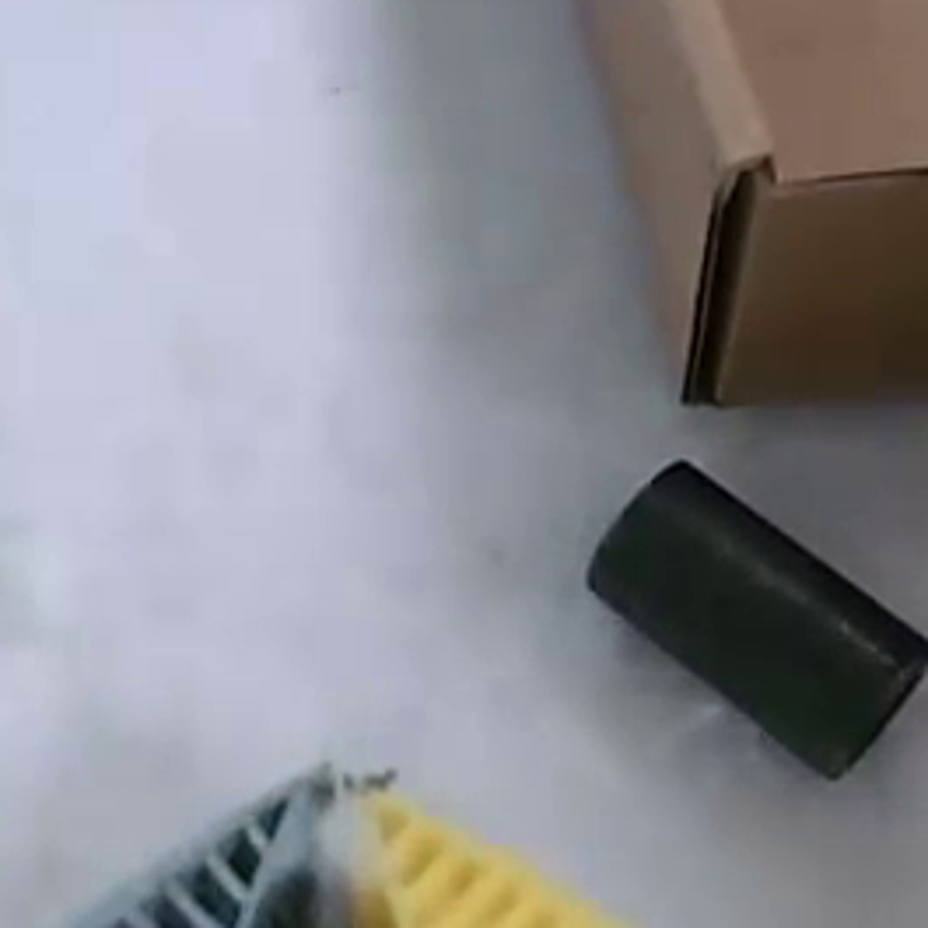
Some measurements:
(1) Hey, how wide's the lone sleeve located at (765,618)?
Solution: 1.9 cm or so.
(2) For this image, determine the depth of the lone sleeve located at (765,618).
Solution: Somewhere near 17.2 cm.
